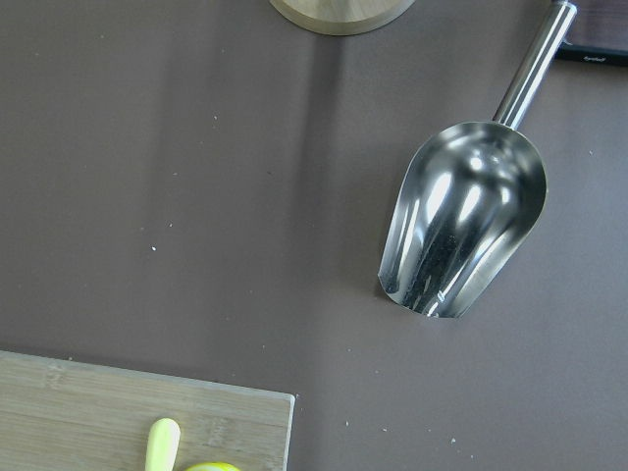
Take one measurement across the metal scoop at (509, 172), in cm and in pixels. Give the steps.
Physical size ≈ 8.3 cm
Edges: (450, 127), (545, 200)
Size in the image = √((545 - 450)² + (200 - 127)²) = 120 px
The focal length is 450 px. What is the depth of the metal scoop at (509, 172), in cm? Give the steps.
Distance = focal length × physical size / size in the image = 450 × 8.3 / 120 = 31.1 cm
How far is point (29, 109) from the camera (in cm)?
38.6
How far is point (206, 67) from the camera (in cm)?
38.0
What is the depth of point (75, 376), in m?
0.35
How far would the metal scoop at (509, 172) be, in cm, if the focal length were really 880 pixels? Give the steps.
Distance = focal length × physical size / size in the image = 880 × 8.3 / 120 = 60.9 cm
